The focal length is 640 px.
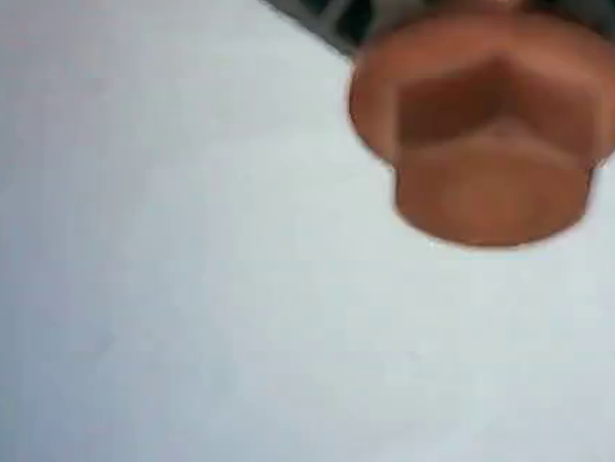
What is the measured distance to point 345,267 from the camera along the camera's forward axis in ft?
0.720

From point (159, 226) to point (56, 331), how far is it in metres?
0.057

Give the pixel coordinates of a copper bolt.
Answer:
(492, 130)

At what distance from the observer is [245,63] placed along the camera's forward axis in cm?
19.2

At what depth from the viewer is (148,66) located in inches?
7.56

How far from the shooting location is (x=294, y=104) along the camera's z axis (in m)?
0.197

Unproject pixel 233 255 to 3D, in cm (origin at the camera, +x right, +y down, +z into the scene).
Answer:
(-2.5, 0.8, 21.8)

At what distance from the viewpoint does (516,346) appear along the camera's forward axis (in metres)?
0.232

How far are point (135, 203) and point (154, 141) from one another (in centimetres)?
2.2

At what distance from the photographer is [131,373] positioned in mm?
237

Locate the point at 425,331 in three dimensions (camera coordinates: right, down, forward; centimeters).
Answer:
(4.2, 3.6, 23.0)

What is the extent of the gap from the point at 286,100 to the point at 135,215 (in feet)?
0.206

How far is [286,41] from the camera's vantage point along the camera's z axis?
0.189 m

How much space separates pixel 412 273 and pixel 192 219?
0.076m

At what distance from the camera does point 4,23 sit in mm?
187
